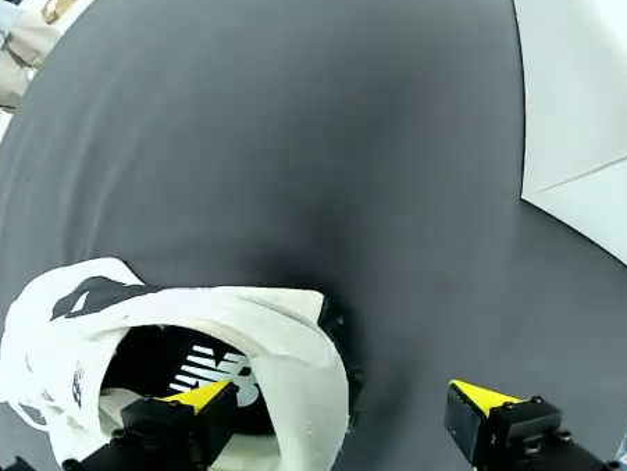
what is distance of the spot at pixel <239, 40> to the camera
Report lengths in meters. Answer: 0.217 meters
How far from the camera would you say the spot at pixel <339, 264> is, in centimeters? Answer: 18.2 centimeters
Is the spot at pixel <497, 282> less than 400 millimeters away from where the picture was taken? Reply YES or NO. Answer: YES
